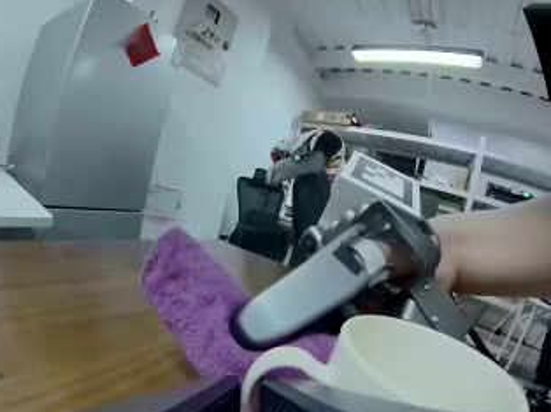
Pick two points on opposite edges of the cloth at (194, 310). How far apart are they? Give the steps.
Real span ≈ 4.5 cm
Endpoints: (169, 328), (235, 282)
Apparent span = √((235 − 169)² + (328 − 282)²) = 80 px
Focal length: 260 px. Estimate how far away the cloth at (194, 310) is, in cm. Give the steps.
Distance = focal length × real span / apparent span = 260 × 4.5 / 80 = 14.6 cm
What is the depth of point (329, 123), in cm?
284.9
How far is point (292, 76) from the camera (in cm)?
278.2
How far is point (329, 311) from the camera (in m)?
0.13
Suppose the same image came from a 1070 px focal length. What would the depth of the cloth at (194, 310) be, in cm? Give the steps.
Distance = focal length × real span / apparent span = 1070 × 4.5 / 80 = 60.2 cm
